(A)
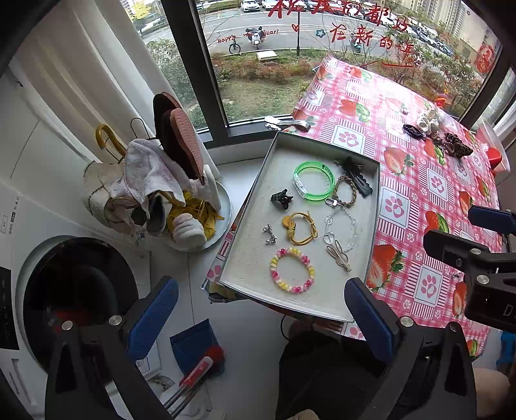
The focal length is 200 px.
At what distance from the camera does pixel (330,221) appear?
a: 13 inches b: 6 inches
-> a
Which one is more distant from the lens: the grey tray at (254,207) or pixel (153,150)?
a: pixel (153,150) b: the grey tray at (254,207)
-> a
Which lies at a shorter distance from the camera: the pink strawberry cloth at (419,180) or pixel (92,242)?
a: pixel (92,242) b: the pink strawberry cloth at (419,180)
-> b
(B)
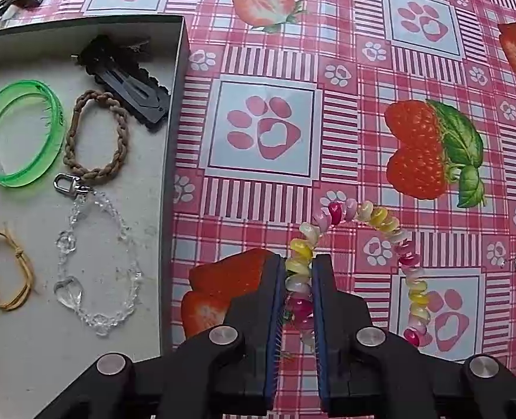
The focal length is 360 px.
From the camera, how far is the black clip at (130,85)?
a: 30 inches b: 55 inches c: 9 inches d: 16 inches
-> c
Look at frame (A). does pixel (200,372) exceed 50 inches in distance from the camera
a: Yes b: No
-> b
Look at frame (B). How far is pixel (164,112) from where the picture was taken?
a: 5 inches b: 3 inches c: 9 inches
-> c
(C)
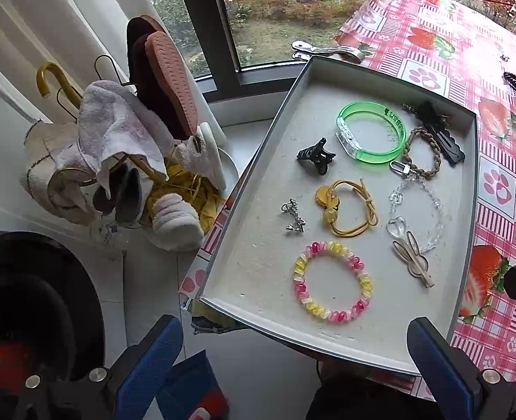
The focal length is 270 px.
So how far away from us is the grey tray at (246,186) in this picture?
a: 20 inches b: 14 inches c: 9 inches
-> c
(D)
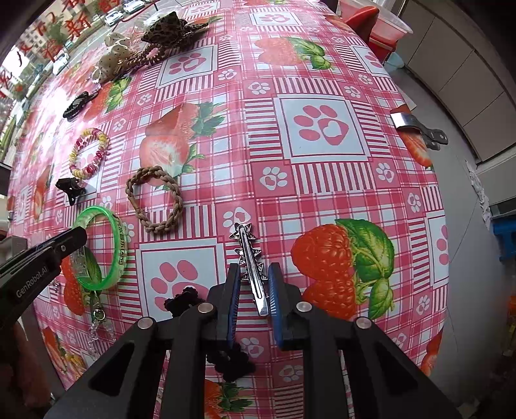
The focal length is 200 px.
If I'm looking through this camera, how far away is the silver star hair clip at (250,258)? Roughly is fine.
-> 5 inches
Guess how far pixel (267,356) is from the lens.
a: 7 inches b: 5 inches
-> b
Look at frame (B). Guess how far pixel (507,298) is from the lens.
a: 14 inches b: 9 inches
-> b
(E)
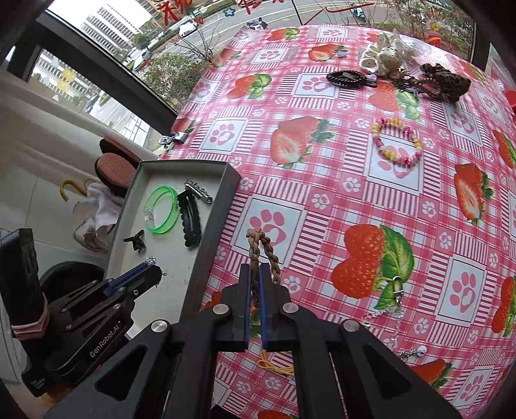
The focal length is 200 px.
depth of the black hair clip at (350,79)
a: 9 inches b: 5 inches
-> a
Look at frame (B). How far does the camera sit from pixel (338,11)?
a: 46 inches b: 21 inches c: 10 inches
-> c
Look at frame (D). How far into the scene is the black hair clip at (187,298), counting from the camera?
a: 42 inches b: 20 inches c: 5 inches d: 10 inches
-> c
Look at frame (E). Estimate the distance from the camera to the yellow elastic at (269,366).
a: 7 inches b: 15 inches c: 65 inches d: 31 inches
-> a
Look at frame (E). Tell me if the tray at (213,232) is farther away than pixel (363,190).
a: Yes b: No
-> a
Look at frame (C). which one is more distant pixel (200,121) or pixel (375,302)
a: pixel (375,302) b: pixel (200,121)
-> b
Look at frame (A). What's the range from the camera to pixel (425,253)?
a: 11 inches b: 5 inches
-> a
